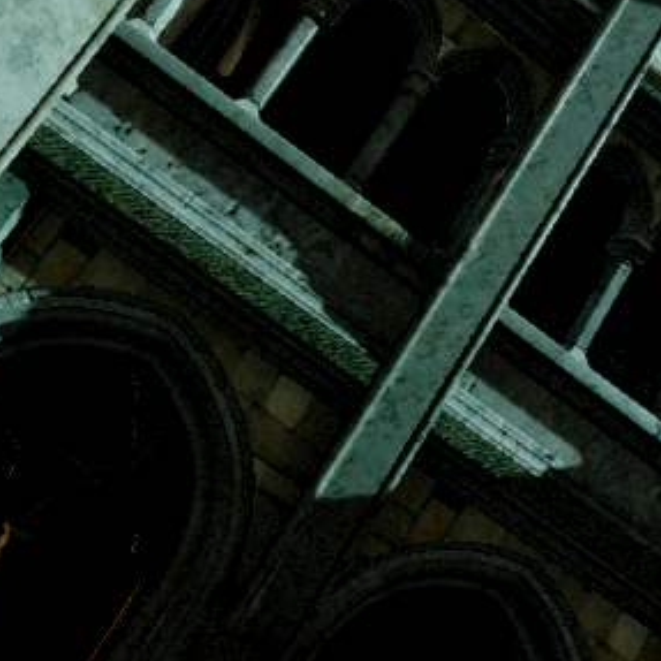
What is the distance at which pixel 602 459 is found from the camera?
5853mm

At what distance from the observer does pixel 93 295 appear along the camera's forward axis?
487 cm

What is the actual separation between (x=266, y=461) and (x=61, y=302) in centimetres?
177

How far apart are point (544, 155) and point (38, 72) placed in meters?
3.68

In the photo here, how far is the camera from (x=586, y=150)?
5826 mm

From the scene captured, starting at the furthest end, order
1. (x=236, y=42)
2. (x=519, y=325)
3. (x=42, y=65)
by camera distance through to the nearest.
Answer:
(x=236, y=42) > (x=519, y=325) > (x=42, y=65)

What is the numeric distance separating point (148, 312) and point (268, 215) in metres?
1.10

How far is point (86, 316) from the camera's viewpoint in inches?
194

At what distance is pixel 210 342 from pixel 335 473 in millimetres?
1241

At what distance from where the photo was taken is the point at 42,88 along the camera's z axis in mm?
3689

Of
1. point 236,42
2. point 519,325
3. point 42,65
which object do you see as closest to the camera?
point 42,65

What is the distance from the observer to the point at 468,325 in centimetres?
538

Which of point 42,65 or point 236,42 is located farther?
point 236,42

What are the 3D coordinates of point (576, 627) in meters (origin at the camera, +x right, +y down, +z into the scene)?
(1.82, 2.24, 5.62)

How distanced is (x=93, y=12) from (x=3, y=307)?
2.00 meters

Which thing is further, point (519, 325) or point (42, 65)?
point (519, 325)

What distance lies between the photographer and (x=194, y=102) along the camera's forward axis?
5109mm

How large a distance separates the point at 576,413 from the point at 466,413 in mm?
972

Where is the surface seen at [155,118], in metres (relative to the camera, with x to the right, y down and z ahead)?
(-1.24, -1.47, 5.13)

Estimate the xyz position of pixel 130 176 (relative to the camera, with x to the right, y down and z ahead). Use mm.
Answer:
(-1369, -1033, 4911)

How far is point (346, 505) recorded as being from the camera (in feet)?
16.3

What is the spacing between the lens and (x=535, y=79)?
6.22m

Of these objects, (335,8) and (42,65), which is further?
(335,8)
